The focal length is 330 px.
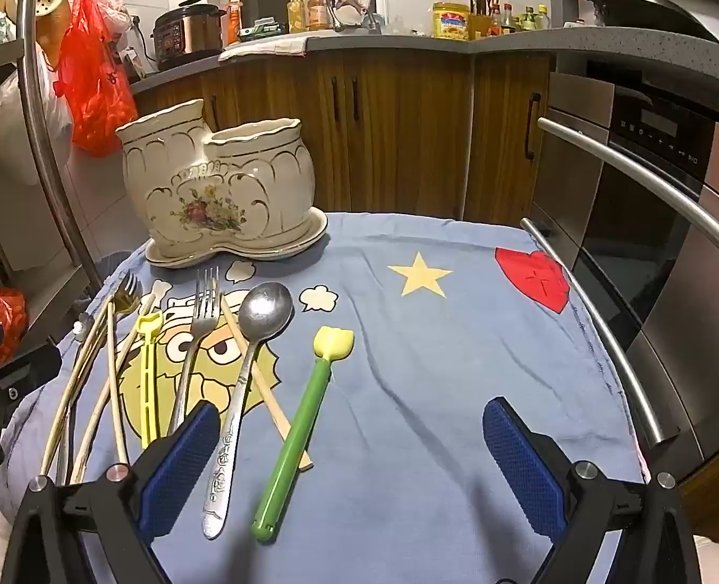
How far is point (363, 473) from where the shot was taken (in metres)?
0.140

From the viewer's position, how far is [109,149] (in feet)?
2.292

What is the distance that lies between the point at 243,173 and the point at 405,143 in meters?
0.911

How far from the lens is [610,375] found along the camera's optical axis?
171 millimetres

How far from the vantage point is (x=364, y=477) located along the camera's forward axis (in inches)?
5.42

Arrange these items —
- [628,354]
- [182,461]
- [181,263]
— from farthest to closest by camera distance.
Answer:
[628,354]
[181,263]
[182,461]

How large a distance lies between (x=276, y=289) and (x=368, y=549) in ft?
0.597

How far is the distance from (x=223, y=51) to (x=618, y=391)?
1.477 metres

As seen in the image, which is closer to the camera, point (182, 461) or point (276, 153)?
point (182, 461)

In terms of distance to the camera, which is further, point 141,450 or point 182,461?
point 141,450

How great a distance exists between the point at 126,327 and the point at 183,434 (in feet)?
0.672

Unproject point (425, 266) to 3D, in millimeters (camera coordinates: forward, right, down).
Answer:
(271, 55, -22)

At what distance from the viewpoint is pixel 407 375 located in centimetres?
18.6

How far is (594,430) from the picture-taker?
0.141 meters

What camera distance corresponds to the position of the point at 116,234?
0.892 m

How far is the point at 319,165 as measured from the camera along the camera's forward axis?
3.450 feet

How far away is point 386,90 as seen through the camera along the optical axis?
88.7cm

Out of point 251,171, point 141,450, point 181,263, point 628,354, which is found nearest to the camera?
point 141,450

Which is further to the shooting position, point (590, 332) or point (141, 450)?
point (590, 332)

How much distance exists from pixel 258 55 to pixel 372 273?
0.938 m

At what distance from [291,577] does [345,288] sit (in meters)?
0.200

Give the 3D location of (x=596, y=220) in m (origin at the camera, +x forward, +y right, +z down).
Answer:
(0.409, 0.374, -0.120)

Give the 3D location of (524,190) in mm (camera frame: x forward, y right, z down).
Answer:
(646, 370, -232)
